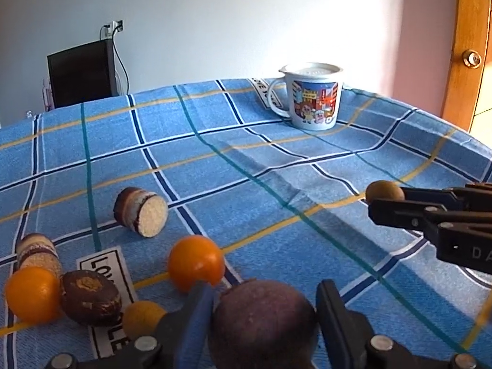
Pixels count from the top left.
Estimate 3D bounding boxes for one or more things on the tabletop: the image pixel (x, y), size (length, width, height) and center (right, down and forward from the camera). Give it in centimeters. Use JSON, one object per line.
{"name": "dark brown oval fruit", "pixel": [88, 298], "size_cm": [3.6, 3.0, 2.7], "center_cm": [-8.6, 6.5, 13.8]}

